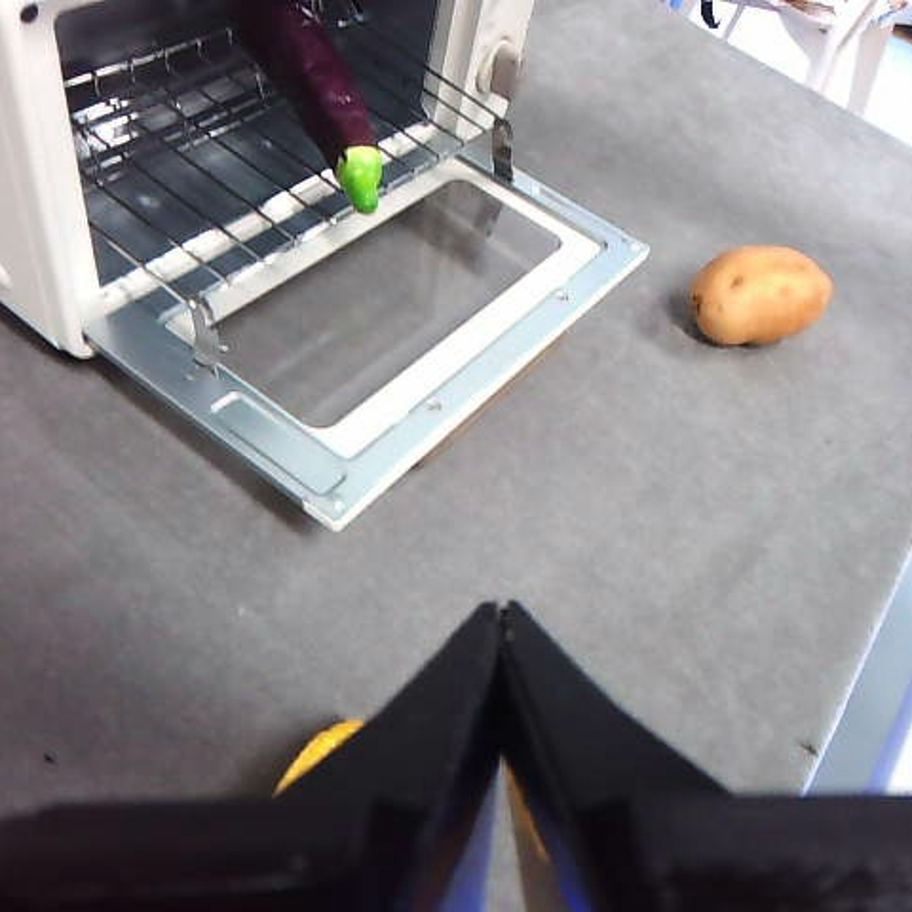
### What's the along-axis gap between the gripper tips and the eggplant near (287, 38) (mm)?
386 mm

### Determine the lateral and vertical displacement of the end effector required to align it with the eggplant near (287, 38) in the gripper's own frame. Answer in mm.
Left by 109 mm; up by 116 mm

